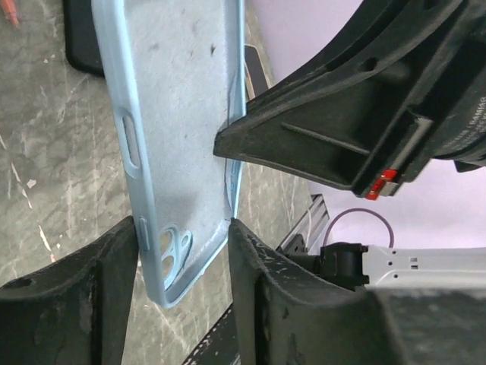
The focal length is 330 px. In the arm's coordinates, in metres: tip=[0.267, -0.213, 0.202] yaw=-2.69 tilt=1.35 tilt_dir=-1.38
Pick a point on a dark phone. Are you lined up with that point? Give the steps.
Dark phone: at (80, 38)
Where the gripper would land if lowered vertically: (171, 225)
Offset right in the picture ≈ 0.013 m, ignoring height (the point only appears left of the landing spot because of the viewpoint)
Offset up in the picture ≈ 0.222 m
Picture right, in the arm's axes = (cos(yaw), sin(yaw)) = (cos(-2.69), sin(-2.69)) = (-0.900, -0.436)
Picture up, in the arm's axes = (-sin(yaw), cos(yaw)) = (0.436, -0.900)
Move = offset right · picture right + offset up · picture up = 0.013 · (-0.900, -0.436) + 0.222 · (0.436, -0.900) = (0.085, -0.205) m
Goal = tip + move = (0.267, -0.213) + (0.085, -0.205) = (0.352, -0.418) m
Length of the move = √(0.085² + (-0.205)²) = 0.222 m
Lined up (within 0.02 m)? 0.222 ≥ 0.02, so no
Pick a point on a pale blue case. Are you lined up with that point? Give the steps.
Pale blue case: at (170, 42)
Where the gripper would land if lowered vertically: (171, 225)
Offset right in the picture ≈ -0.042 m
Offset up in the picture ≈ 0.056 m
Picture right, in the arm's axes = (cos(yaw), sin(yaw)) = (cos(-2.69), sin(-2.69)) = (-0.900, -0.436)
Picture up, in the arm's axes = (-sin(yaw), cos(yaw)) = (0.436, -0.900)
Move = offset right · picture right + offset up · picture up = -0.042 · (-0.900, -0.436) + 0.056 · (0.436, -0.900) = (0.062, -0.032) m
Goal = tip + move = (0.267, -0.213) + (0.062, -0.032) = (0.329, -0.245) m
Length of the move = √(0.062² + (-0.032)²) = 0.070 m
Lined up (within 0.02 m)? 0.070 ≥ 0.02, so no
